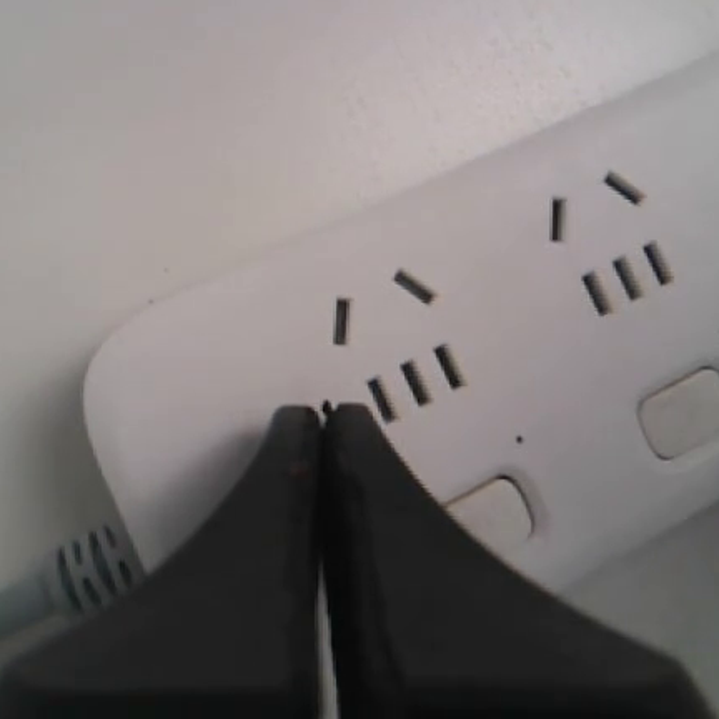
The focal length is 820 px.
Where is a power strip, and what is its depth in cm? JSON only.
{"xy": [516, 310], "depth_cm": 13.9}
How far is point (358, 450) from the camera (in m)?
0.10
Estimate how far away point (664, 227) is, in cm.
14.5
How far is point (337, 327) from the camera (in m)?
0.13
